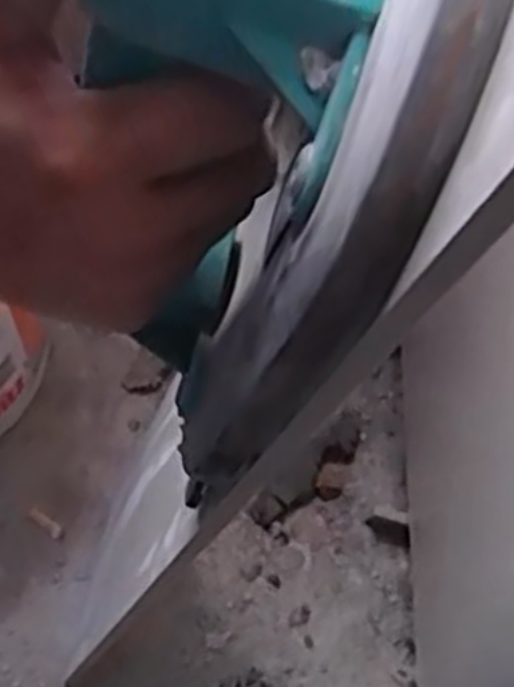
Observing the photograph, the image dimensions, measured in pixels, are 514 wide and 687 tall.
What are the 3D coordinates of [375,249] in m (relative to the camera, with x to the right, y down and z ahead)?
(0.025, -0.019, 0.209)

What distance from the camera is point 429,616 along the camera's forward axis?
748mm

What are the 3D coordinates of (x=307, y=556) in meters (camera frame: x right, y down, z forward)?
(0.044, 0.189, 0.839)

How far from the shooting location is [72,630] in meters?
0.794

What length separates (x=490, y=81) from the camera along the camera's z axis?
0.197 m

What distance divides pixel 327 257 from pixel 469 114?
4.1cm

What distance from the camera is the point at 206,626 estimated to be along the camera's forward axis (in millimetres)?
800

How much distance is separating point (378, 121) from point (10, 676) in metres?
0.695

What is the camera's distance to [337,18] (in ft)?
0.734

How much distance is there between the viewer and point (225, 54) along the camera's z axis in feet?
0.763

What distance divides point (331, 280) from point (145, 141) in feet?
0.239

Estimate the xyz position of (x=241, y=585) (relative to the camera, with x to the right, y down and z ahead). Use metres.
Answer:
(-0.014, 0.213, 0.821)

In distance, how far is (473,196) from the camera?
0.185 m

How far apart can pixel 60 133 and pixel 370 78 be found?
83 mm

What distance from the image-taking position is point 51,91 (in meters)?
0.260

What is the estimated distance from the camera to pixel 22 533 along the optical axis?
0.831 m
